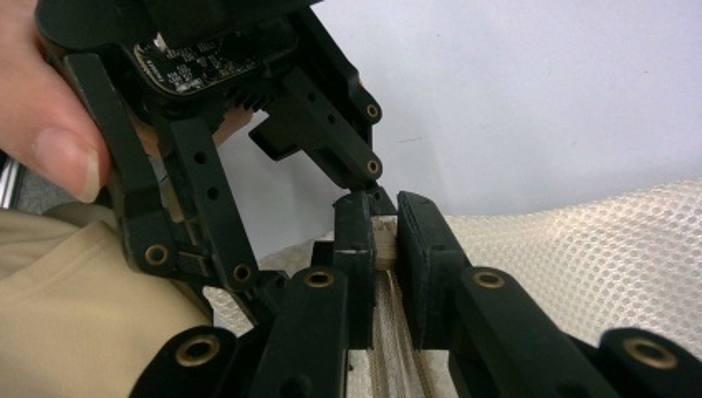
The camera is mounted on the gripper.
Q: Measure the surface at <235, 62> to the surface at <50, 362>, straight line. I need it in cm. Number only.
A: 19.3
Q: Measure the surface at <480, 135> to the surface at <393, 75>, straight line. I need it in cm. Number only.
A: 6.6
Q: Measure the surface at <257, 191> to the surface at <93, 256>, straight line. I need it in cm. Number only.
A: 9.9
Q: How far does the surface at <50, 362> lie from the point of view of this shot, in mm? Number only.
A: 190
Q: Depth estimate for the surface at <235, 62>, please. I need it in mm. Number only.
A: 118
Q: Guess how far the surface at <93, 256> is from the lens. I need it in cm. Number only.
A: 20.2
